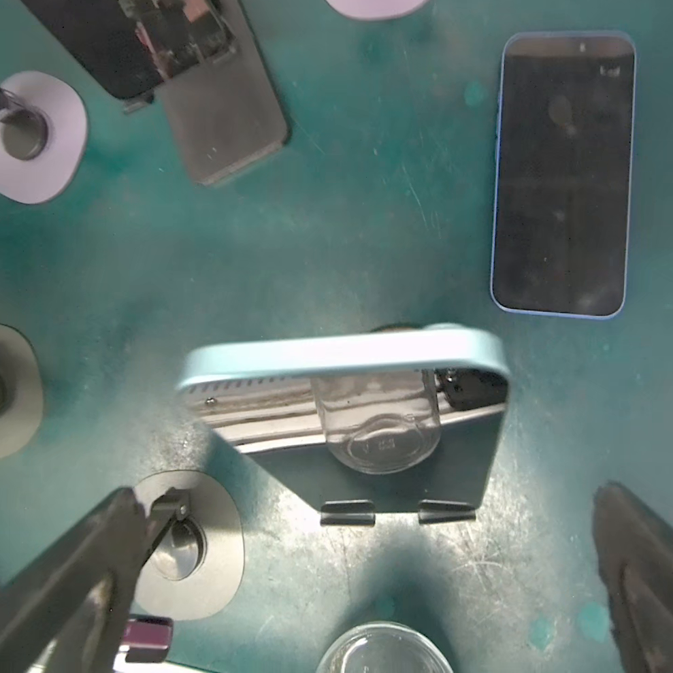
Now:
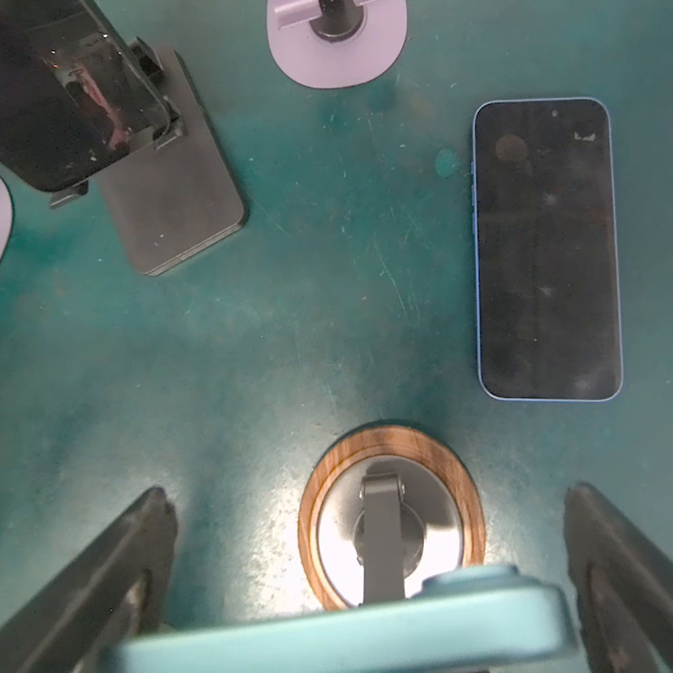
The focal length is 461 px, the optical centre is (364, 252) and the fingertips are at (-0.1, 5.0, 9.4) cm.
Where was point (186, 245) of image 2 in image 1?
[235, 159]
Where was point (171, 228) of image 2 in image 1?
[222, 143]
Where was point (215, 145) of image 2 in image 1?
[263, 69]
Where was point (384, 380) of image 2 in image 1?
[405, 288]
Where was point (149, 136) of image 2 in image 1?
[207, 53]
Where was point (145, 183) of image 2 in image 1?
[202, 101]
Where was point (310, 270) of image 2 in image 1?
[343, 188]
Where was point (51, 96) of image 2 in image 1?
[124, 16]
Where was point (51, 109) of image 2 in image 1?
[126, 24]
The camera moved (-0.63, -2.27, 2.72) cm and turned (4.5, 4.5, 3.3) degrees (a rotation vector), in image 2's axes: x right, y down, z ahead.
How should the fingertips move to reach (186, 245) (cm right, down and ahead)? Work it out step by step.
In image 1: (235, 159)
Lens distortion: small, but non-square pixels can throw off triangulation
Depth by eye ≈ 25.4 cm
Right of the camera = (x - centre x) * depth / focal length = (186 - 364) * 25.4 / 461 = -9.8 cm
Down from the camera = (y - centre y) * depth / focal length = (245 - 252) * 25.4 / 461 = -0.4 cm
From the fingertips = (right, down, depth) - fingertips = (-9.8, -0.4, 25.4) - (-0.1, 5.0, 9.4) = (-9.7, -5.4, 16.0) cm
Between the fingers? no
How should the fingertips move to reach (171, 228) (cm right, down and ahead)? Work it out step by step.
In image 1: (222, 143)
Lens distortion: small, but non-square pixels can throw off triangulation
Depth by eye ≈ 25.6 cm
Right of the camera ≈ -10.8 cm
Down from the camera ≈ -1.2 cm
From the fingertips = (right, down, depth) - fingertips = (-10.8, -1.2, 25.6) - (-0.1, 5.0, 9.4) = (-10.7, -6.2, 16.2) cm
Between the fingers? no
